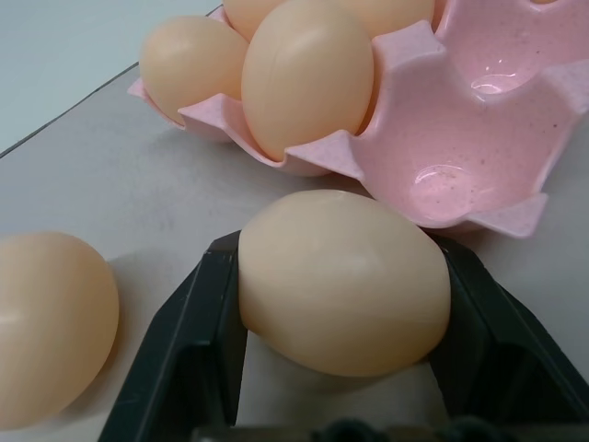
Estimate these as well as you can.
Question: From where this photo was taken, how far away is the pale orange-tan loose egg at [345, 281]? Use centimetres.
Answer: Around 6.4 centimetres.

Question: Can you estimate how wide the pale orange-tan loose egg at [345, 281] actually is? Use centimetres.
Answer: Around 4.1 centimetres.

